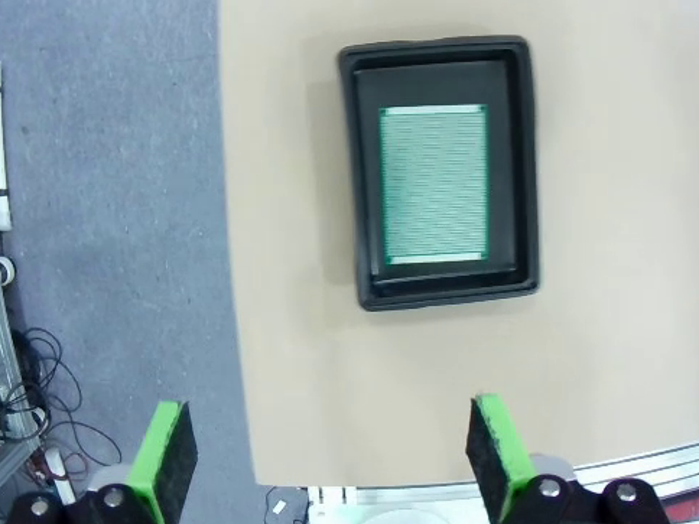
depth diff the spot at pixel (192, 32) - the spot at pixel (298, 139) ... 31 in.
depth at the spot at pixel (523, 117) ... 14 in.
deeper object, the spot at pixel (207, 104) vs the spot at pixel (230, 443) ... The spot at pixel (230, 443).
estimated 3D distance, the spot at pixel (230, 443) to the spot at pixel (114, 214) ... 29 in.
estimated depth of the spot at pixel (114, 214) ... 51 in.
